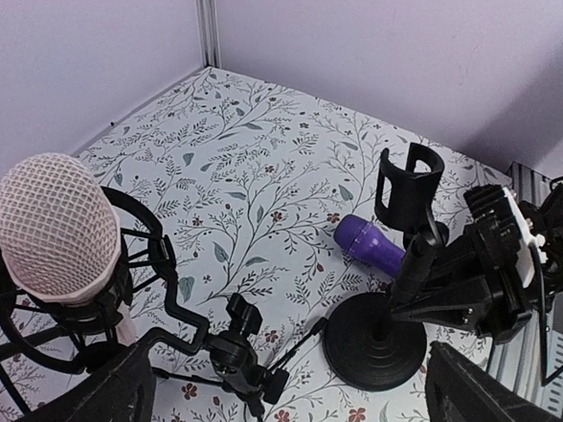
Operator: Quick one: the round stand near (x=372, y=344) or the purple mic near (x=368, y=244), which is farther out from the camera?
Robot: purple mic
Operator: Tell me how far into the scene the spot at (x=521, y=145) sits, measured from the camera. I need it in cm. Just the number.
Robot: 49.7
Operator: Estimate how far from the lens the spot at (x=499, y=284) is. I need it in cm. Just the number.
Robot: 19.6
